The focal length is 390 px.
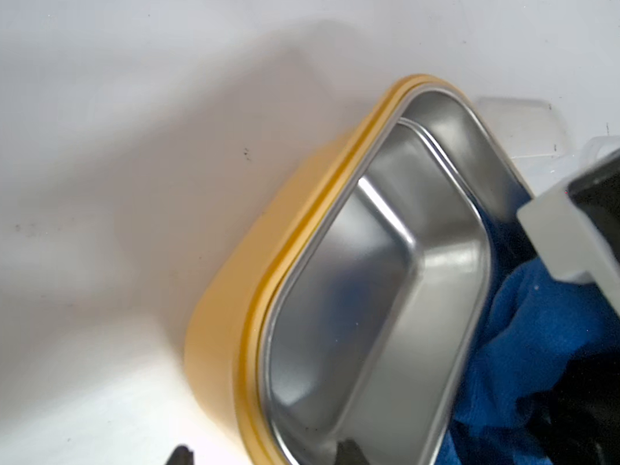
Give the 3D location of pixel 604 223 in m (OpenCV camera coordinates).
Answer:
(0.083, -0.002, 0.123)

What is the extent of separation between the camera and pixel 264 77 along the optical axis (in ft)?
0.614

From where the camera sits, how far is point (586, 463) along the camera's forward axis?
15.1 cm

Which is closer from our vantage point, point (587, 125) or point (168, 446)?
point (168, 446)

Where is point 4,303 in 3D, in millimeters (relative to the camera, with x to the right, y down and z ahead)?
(-97, 21, 112)

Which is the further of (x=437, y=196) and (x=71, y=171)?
(x=437, y=196)

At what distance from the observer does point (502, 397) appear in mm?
162

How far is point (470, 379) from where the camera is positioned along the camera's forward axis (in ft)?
0.557

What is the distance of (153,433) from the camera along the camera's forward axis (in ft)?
0.434

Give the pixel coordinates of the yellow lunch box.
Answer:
[235, 308]

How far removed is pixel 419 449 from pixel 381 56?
0.645 ft

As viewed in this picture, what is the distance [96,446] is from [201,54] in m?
0.150

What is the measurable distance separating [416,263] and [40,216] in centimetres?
17.7

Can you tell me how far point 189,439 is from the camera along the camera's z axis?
13.9 cm

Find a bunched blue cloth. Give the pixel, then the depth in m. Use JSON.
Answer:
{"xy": [547, 332], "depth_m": 0.148}

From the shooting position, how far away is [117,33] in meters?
0.147

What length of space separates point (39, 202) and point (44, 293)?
0.029 metres

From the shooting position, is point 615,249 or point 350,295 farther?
point 350,295

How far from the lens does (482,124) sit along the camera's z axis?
6.88 inches
